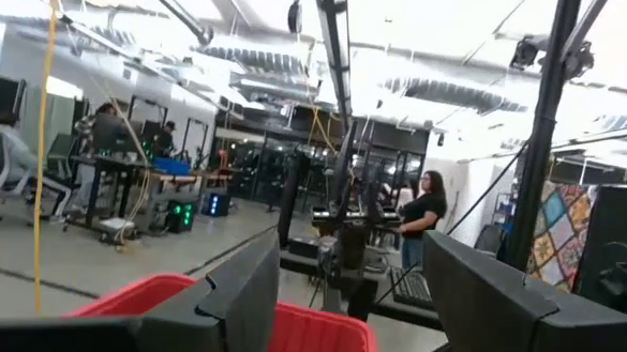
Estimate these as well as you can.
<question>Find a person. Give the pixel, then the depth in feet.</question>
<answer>x=421, y=217, 12.7 feet</answer>
